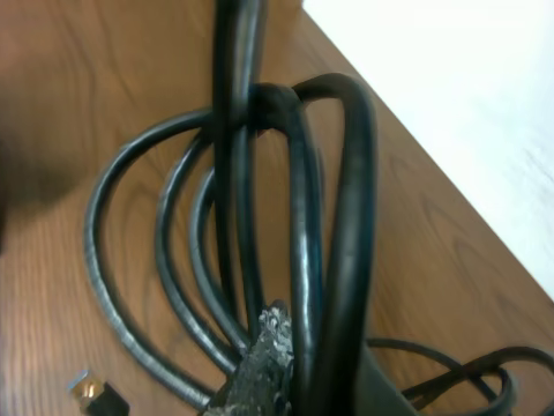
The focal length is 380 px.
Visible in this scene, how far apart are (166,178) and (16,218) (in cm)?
18.4

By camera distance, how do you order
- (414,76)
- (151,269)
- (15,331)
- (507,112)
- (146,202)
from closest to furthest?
1. (15,331)
2. (151,269)
3. (146,202)
4. (507,112)
5. (414,76)

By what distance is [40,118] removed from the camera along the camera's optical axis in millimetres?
563

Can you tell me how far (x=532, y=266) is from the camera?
2.022ft

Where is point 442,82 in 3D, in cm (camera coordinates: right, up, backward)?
(32.4, 24.4, -70.8)

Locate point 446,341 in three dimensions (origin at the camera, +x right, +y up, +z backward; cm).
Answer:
(23.1, -18.2, -49.5)

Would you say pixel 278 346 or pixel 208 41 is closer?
pixel 278 346

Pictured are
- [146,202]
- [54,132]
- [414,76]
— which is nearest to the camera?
[146,202]

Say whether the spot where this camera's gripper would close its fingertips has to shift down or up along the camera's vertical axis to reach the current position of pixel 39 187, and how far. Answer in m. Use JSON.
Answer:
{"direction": "up", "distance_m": 0.060}

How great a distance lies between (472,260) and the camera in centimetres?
60.5

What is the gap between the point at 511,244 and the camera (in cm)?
64.3

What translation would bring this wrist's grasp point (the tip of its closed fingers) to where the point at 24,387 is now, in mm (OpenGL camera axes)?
(-237, -131, -263)

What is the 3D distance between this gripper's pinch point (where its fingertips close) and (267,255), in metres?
0.42

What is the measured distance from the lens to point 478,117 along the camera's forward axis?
25.80 inches

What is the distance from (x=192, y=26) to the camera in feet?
2.73

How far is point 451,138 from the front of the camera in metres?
0.71

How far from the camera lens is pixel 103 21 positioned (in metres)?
0.76

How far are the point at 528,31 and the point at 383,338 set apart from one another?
1.705ft

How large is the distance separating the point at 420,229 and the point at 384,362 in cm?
25.0

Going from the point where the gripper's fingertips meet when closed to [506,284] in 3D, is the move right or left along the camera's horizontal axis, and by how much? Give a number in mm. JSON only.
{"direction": "right", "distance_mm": 371}

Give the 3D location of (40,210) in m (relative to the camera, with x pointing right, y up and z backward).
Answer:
(-0.286, -0.003, -0.472)

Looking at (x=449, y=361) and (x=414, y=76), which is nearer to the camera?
(x=449, y=361)

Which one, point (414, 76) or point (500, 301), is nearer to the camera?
point (500, 301)

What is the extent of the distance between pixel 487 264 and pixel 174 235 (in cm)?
50.4

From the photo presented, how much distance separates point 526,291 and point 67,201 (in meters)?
0.70

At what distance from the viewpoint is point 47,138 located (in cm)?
54.4

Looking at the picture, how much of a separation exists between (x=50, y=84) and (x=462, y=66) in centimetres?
70.4
